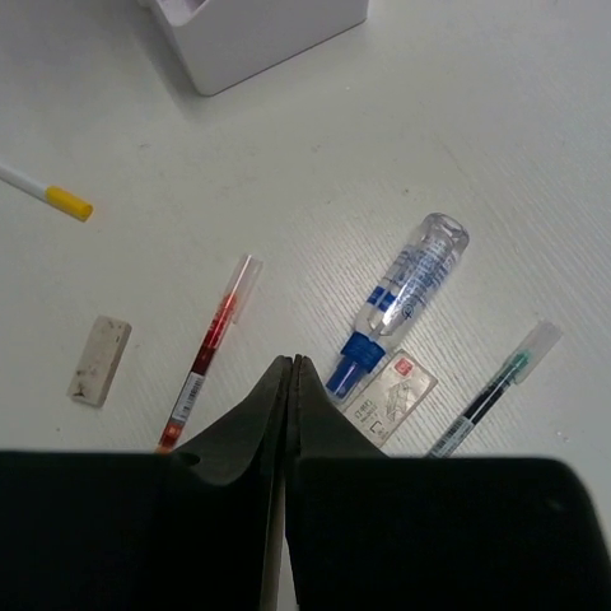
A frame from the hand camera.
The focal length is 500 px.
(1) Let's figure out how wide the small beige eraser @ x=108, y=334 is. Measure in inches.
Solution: about 0.9 in
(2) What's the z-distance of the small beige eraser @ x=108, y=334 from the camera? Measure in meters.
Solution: about 0.313 m
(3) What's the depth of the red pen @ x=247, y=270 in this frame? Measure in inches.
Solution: about 13.0 in
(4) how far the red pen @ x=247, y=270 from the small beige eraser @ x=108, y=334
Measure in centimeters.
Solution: about 9.6 cm
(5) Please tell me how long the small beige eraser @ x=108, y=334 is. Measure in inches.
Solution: about 2.1 in
